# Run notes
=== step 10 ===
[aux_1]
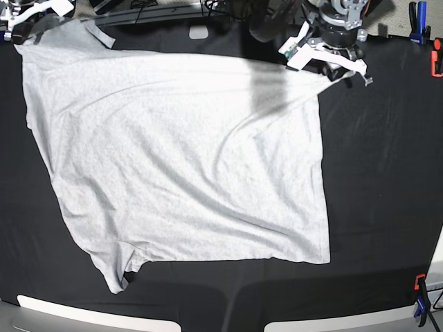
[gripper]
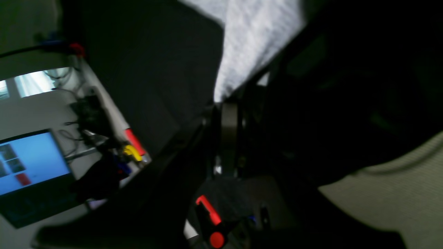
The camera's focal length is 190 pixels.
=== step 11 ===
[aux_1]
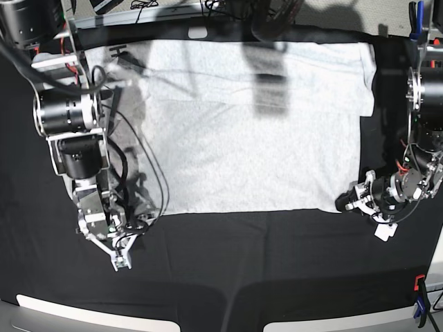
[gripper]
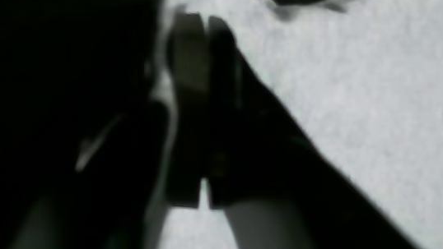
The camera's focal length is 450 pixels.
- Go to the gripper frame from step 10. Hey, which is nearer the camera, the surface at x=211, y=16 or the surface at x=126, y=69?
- the surface at x=211, y=16
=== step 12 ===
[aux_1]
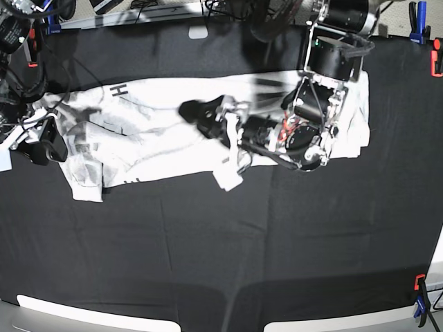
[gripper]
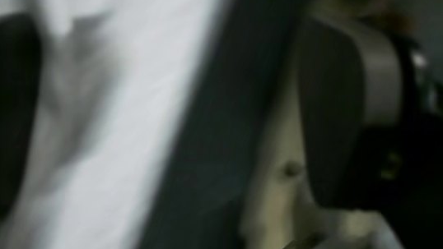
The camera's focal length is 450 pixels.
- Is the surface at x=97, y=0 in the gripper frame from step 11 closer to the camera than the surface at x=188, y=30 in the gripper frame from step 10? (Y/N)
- Y
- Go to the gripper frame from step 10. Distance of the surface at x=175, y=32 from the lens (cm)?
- 22.4 cm
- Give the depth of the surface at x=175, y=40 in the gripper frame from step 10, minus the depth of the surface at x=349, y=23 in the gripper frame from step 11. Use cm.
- 4.9 cm
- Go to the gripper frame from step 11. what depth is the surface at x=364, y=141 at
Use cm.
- 19.5 cm
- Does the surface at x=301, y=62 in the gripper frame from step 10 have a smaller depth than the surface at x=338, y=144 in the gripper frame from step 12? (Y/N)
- N
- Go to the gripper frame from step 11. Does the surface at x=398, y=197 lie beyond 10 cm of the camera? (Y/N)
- Y
